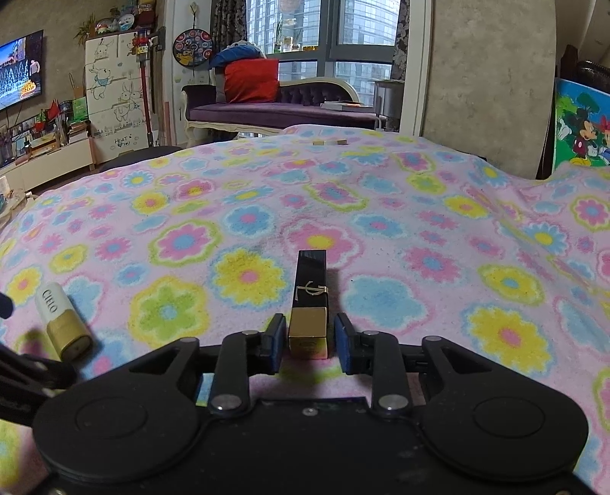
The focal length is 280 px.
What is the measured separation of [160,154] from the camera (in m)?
0.970

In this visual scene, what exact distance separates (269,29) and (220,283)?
8.643ft

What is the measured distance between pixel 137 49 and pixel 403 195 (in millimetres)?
2540

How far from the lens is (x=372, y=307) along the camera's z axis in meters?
0.176

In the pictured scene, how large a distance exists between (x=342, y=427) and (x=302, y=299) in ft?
0.365

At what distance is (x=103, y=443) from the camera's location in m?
0.034

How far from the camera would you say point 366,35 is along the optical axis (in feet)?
5.011

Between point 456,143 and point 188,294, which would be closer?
point 188,294

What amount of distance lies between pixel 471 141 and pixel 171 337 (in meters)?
0.749

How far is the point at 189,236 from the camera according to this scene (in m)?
0.247

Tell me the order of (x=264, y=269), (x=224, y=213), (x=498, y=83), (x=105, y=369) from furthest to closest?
(x=498, y=83) > (x=224, y=213) > (x=264, y=269) > (x=105, y=369)

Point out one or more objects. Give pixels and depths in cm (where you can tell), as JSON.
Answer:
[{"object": "purple sofa", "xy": [282, 110], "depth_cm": 139.6}, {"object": "TV", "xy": [19, 69]}, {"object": "white tube", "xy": [63, 320]}, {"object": "white cabinet", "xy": [114, 95], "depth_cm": 178.6}]

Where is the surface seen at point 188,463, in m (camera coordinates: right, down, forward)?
(-0.022, 0.038, 0.037)

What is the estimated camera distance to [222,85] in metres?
1.883

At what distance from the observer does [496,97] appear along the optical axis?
50.7cm

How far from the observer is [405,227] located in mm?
262

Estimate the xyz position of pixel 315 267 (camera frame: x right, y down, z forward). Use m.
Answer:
(0.002, 0.010, 0.186)

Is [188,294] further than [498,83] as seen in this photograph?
No
